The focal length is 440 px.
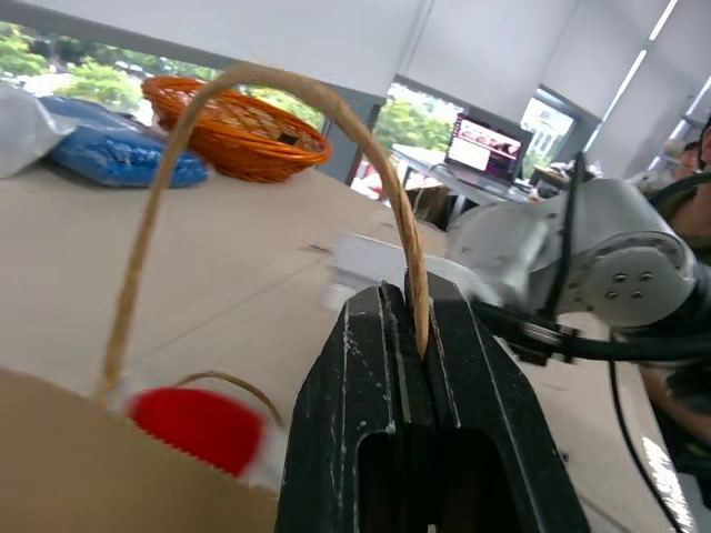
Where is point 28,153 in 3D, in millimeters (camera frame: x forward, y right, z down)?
(395, -297, -103)

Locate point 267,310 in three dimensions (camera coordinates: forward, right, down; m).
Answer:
(0.362, -0.073, 0.036)

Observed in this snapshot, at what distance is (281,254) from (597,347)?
0.33m

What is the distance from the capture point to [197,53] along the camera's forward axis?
2.826 feet

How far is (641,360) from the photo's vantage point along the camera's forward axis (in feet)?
0.63

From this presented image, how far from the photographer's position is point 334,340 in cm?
7.0

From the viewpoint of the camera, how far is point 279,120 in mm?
739

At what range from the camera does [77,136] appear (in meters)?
0.41

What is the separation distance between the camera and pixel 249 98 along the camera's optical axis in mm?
729

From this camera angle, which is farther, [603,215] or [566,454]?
[566,454]

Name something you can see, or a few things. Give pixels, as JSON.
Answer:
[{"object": "cord handle", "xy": [384, 154]}]

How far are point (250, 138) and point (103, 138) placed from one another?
0.546ft

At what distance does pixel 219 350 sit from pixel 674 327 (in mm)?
267

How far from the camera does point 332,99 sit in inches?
2.94

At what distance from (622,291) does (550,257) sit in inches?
1.58

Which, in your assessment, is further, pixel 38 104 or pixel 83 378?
pixel 38 104

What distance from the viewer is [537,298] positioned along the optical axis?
0.676 ft

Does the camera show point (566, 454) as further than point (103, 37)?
No
